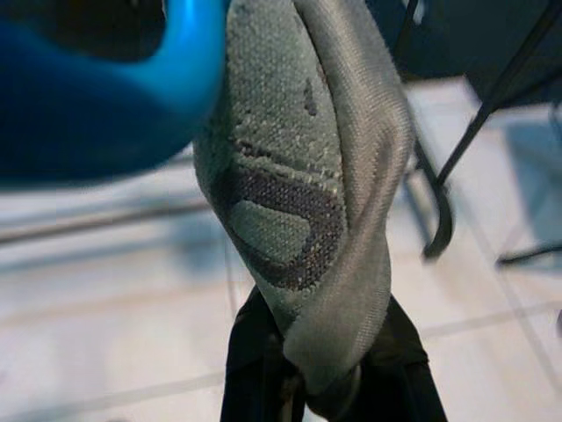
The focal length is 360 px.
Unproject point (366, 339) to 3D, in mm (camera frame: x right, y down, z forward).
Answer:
(15, 23, 63)

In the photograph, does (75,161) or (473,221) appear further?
(473,221)

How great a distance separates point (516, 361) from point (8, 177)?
76.2cm

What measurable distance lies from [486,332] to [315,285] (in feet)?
2.332

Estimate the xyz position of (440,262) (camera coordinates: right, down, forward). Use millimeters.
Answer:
(314, 107, 698)

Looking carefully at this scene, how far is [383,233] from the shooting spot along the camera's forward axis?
6.1 cm

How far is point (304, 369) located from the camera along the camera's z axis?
0.213 feet

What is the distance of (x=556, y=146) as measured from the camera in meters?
0.856

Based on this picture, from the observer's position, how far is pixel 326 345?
61 millimetres

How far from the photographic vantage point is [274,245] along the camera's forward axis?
60 mm

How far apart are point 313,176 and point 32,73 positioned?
0.195 ft

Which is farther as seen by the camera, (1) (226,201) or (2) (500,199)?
(2) (500,199)

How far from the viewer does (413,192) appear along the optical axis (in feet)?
2.554

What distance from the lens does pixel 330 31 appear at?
2.21 inches

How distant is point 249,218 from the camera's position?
6.0 centimetres

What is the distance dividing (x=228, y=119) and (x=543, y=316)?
0.804 m

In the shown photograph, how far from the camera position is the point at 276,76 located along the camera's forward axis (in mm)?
56

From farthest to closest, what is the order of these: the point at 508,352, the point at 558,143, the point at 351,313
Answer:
the point at 558,143
the point at 508,352
the point at 351,313

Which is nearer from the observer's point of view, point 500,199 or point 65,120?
point 65,120

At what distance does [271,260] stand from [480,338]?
707 millimetres

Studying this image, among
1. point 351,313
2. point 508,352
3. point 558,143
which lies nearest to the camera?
point 351,313

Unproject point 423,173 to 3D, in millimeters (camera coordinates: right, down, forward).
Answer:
(265, -65, 659)
